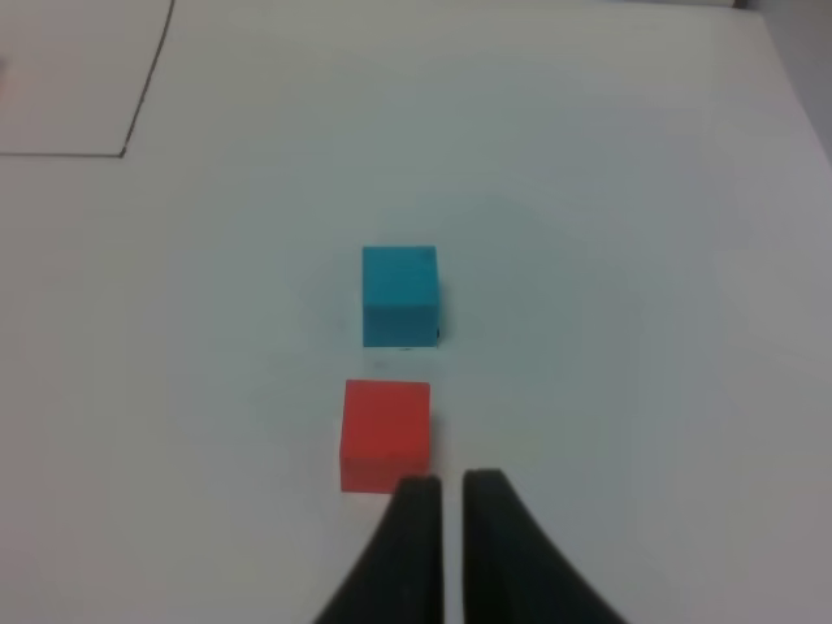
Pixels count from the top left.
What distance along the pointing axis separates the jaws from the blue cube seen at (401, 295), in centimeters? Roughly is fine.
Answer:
29 cm forward.
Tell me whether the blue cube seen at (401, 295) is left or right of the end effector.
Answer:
Left!
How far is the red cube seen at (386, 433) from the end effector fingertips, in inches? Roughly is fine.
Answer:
Around 10 in, I'd say.
